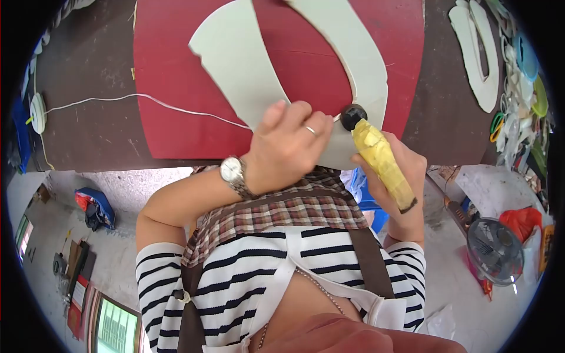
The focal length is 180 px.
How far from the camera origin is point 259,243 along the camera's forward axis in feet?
0.575

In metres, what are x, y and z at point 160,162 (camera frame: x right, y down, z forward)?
(-0.212, -0.021, 0.260)

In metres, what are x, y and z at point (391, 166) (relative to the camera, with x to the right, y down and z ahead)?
(0.096, -0.007, 0.140)

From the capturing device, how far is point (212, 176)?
9.45 inches

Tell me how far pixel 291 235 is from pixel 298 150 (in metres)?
0.095

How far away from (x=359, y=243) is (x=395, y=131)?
17.6 cm

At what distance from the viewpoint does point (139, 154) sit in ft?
0.799

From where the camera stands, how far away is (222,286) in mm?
147

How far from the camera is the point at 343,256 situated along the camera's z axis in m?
0.184

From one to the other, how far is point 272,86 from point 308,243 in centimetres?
17.4

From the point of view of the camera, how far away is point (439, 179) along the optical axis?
123.5 centimetres

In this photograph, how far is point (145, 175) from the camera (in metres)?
1.040

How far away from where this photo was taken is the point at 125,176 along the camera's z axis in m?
1.013

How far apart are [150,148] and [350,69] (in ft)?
1.009

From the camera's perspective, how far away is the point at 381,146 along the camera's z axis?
0.487 ft

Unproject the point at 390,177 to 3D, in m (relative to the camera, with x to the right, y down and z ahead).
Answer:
(0.094, 0.003, 0.140)

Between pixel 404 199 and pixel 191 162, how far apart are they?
290 millimetres

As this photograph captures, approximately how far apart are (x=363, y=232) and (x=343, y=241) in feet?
0.102
